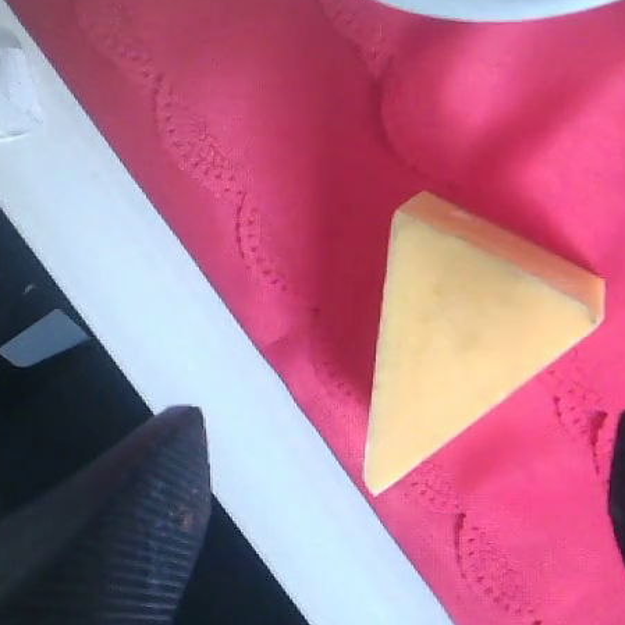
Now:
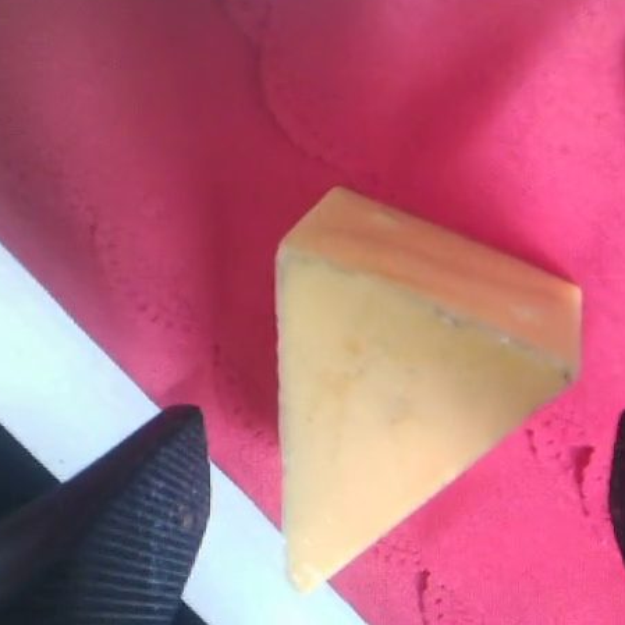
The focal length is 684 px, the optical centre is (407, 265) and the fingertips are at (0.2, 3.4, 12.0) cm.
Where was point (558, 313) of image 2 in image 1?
[588, 285]
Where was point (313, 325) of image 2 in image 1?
[413, 271]
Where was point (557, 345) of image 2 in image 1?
[586, 300]
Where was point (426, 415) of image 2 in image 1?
[488, 346]
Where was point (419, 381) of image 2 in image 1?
[485, 319]
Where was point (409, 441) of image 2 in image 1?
[474, 366]
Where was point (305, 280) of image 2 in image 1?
[412, 236]
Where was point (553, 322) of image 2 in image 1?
[583, 287]
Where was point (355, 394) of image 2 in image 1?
[437, 328]
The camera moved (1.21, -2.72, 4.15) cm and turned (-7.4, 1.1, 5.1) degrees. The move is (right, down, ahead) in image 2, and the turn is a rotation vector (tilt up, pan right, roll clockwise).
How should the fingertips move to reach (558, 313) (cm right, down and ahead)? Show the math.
Same point in image 1: (588, 285)
Lens distortion: small
With the camera's turn undone = (588, 285) rotated by (7.4, -1.1, -5.1) degrees = (572, 181)
Disparity in y = 181 - 313 = -132 px
Pixels from centre = 181 - 265 = -84 px
Depth = (focal length · move down - pixels from centre · move ahead) / disparity = (684 · (-2.72) - (-84) · 4.15) / (-132) = (-1860.48 - (-348.6)) / (-132) = -1511.88 / (-132) = 11.5 cm
Right of the camera = (x - centre x) · depth / focal length = (558 - 407) · 11.5 / 684 = 2.5 cm
Down from the camera = (y - centre y) · depth / focal length = (313 - 265) · 11.5 / 684 = 0.8 cm
From the fingertips = (right, down, depth) - fingertips = (2.5, 0.8, 11.5) - (0.2, 3.4, 12.0) = (2.3, -2.6, -0.5) cm
Is that point where the fingertips would close? no
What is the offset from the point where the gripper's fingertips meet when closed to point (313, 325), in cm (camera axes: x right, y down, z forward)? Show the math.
Same point in image 1: (413, 271)
Lens distortion: small
With the camera's turn undone = (413, 271) rotated by (7.4, -1.1, -5.1) degrees = (396, 182)
Disparity in y = 182 - 325 = -143 px
Pixels from centre = 182 - 265 = -83 px
Depth = (focal length · move down - pixels from centre · move ahead) / disparity = (684 · (-2.72) - (-83) · 4.15) / (-143) = (-1860.48 - (-344.45)) / (-143) = -1516.03 / (-143) = 10.6 cm
Right of the camera = (x - centre x) · depth / focal length = (313 - 407) · 10.6 / 684 = -1.5 cm
Down from the camera = (y - centre y) · depth / focal length = (325 - 265) · 10.6 / 684 = 0.9 cm
From the fingertips = (right, down, depth) - fingertips = (-1.5, 0.9, 10.6) - (0.2, 3.4, 12.0) = (-1.7, -2.5, -1.4) cm
Is that point where the fingertips would close? no
